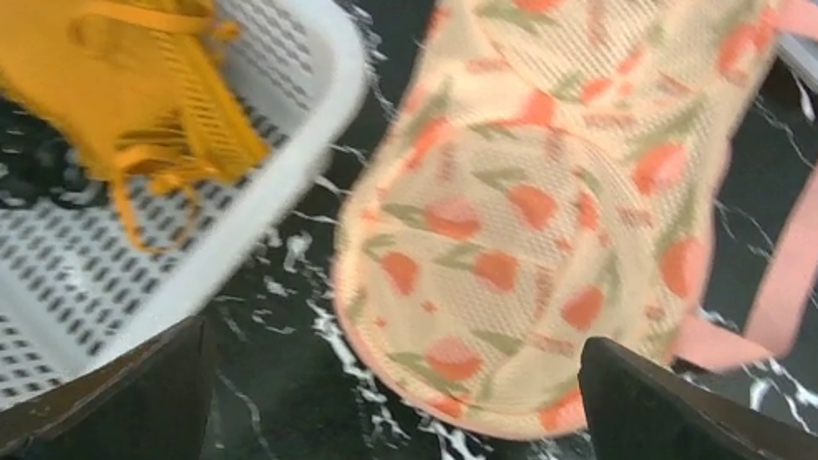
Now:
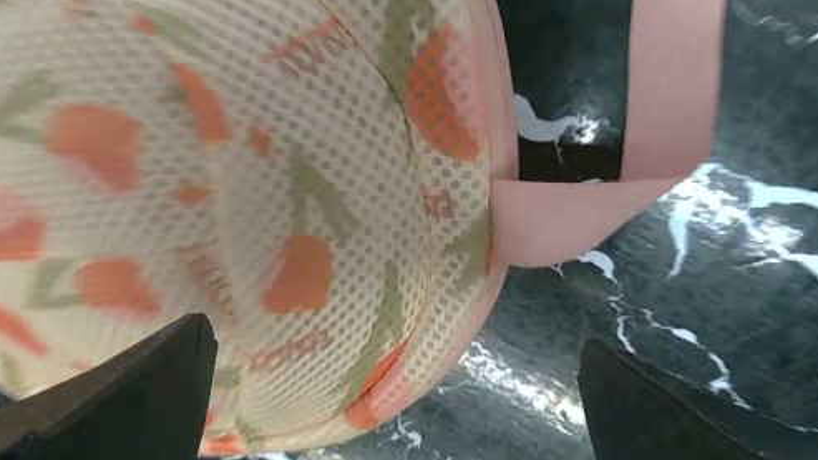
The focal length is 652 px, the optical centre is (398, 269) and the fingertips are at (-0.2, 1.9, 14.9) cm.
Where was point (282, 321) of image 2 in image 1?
[563, 325]
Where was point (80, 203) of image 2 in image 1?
[507, 224]
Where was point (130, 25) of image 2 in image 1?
[571, 171]
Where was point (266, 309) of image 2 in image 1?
[560, 314]
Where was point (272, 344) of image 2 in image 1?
[550, 335]
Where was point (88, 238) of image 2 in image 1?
[499, 241]
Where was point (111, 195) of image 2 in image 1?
[526, 228]
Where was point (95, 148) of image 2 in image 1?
[531, 206]
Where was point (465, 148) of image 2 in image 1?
[680, 292]
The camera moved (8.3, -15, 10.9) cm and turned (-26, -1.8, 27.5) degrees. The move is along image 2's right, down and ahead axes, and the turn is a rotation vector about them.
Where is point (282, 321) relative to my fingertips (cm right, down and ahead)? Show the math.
Match in image 1: (563, 325)
Lens distortion: small
With the camera's turn undone = (563, 325) rotated by (26, 1.8, -27.5) degrees = (534, -72)
Disparity in y = -72 − 321 = -393 px
Pixels from centre = -72 − 269 = -341 px
Depth = (focal length × move down − pixels from centre × move ahead) / disparity = (652 × (-15) − (-341) × 10.9) / (-393) = (-9780 − (-3716.9)) / (-393) = -6063.1 / (-393) = 15.4 cm
Right of the camera = (x − centre x) × depth / focal length = (282 − 398) × 15.4 / 652 = -2.7 cm
Down from the camera = (y − centre y) × depth / focal length = (321 − 269) × 15.4 / 652 = 1.2 cm
From the fingertips = (right, down, depth) − fingertips = (-2.7, 1.2, 15.4) − (-0.2, 1.9, 14.9) = (-2.5, -0.7, 0.5) cm
If I closed now, would that point be between the fingertips? maybe
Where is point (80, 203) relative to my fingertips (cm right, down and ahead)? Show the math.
Match in image 1: (507, 224)
Lens distortion: small
With the camera's turn undone = (507, 224) rotated by (26, 1.8, -27.5) degrees = (430, -158)
Disparity in y = -158 − 203 = -361 px
Pixels from centre = -158 − 269 = -427 px
Depth = (focal length × move down − pixels from centre × move ahead) / disparity = (652 × (-15) − (-427) × 10.9) / (-361) = (-9780 − (-4654.3)) / (-361) = -5125.7 / (-361) = 14.2 cm
Right of the camera = (x − centre x) × depth / focal length = (80 − 398) × 14.2 / 652 = -6.9 cm
Down from the camera = (y − centre y) × depth / focal length = (203 − 269) × 14.2 / 652 = -1.4 cm
From the fingertips = (right, down, depth) − fingertips = (-6.9, -1.4, 14.2) − (-0.2, 1.9, 14.9) = (-6.7, -3.3, -0.7) cm
If I closed now, would that point be between the fingertips? no
